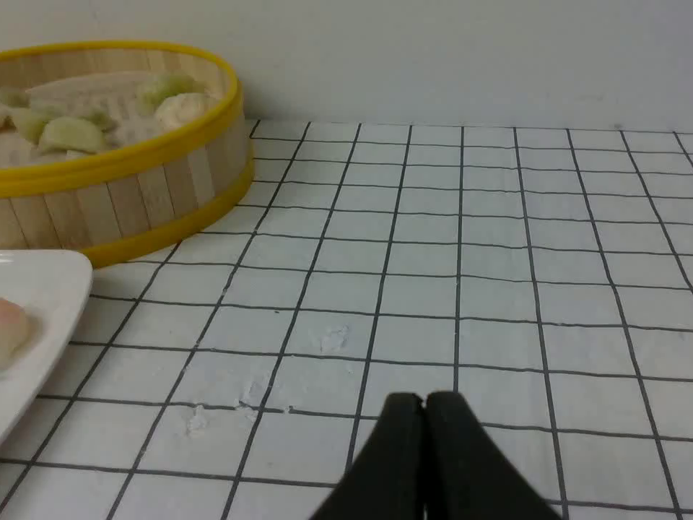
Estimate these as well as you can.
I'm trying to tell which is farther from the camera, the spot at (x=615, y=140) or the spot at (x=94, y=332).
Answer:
The spot at (x=615, y=140).
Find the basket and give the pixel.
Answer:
(x=144, y=195)
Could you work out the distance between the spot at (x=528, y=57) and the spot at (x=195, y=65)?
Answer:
0.278 m.
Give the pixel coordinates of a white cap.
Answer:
Not in this picture.
